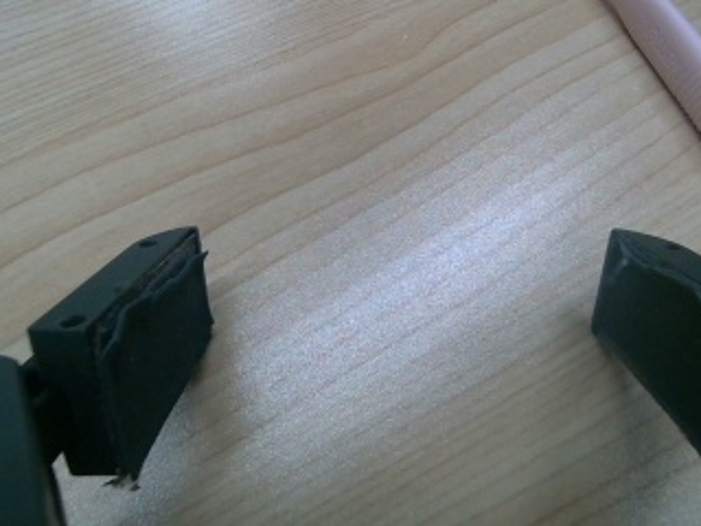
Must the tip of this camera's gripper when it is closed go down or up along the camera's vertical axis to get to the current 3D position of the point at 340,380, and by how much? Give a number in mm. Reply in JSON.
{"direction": "down", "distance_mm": 22}

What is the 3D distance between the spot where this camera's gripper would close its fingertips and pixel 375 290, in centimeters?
1.2

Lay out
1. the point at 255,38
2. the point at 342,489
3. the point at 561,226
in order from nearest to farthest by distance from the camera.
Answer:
the point at 342,489, the point at 561,226, the point at 255,38

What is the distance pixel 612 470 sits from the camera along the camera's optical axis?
0.089m

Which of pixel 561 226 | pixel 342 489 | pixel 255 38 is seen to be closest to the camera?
pixel 342 489

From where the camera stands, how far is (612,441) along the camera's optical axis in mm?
92

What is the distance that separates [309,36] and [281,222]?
0.062 m

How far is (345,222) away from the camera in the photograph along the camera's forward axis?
113mm

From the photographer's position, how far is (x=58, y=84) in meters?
0.133

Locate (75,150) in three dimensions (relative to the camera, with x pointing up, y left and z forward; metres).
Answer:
(0.029, 0.070, 0.124)

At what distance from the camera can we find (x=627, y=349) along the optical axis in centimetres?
8.3

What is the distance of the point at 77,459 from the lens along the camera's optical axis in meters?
0.067

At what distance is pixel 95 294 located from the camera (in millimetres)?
69

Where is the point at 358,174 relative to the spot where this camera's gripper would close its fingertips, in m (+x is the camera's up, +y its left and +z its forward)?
(0.024, 0.013, 0.008)

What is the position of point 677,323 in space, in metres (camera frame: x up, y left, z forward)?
(-0.009, -0.051, 0.071)

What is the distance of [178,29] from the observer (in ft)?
0.463

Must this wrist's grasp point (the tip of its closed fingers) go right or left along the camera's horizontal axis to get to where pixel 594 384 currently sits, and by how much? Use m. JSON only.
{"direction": "right", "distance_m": 0.036}

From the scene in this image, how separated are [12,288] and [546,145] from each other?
0.132 meters

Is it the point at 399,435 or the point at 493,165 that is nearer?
the point at 399,435

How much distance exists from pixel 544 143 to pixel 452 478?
85 millimetres

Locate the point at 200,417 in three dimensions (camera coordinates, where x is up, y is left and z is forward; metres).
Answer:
(-0.031, 0.030, 0.096)

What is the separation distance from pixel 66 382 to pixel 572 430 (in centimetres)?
8.8

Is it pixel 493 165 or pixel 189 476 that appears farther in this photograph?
pixel 493 165

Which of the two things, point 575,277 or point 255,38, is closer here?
point 575,277

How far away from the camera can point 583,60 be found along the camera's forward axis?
133 millimetres

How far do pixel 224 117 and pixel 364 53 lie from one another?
0.144ft

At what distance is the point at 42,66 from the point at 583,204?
150mm
